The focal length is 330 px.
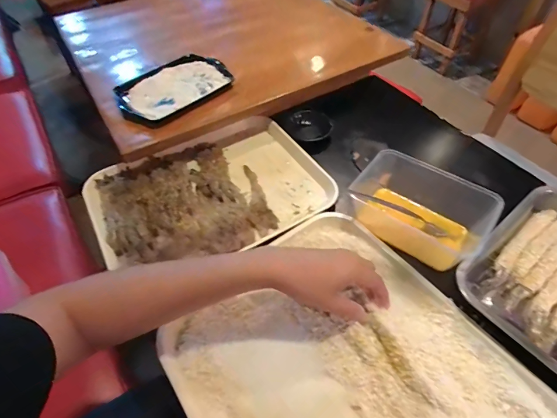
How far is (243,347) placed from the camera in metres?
0.392

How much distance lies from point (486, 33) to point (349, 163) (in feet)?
6.935

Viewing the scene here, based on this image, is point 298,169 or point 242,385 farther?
point 298,169

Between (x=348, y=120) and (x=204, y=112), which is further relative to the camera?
(x=348, y=120)

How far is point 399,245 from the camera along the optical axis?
48.4 cm

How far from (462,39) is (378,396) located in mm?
2442

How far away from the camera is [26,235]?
2.916ft

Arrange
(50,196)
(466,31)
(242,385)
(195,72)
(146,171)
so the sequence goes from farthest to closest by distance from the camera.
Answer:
(466,31)
(50,196)
(195,72)
(146,171)
(242,385)

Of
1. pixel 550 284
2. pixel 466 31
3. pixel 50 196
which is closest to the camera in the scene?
pixel 550 284

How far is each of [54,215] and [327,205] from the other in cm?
78.0

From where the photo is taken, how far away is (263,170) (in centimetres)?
57.5

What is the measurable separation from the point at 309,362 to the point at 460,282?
20.2 centimetres

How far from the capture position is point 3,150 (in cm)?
90.6

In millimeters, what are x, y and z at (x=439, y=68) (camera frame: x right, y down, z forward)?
(1105, -961, 2292)

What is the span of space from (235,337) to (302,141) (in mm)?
364

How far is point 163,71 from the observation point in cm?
63.0

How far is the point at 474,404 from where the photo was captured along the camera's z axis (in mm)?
341

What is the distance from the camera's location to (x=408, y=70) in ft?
7.335

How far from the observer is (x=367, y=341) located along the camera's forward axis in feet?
1.218

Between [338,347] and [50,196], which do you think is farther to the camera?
[50,196]

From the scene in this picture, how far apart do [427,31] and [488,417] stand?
241.6 centimetres

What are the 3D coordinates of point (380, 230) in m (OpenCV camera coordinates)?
(0.149, 0.031, 0.490)

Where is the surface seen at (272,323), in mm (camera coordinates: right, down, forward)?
(-7, 139, 406)
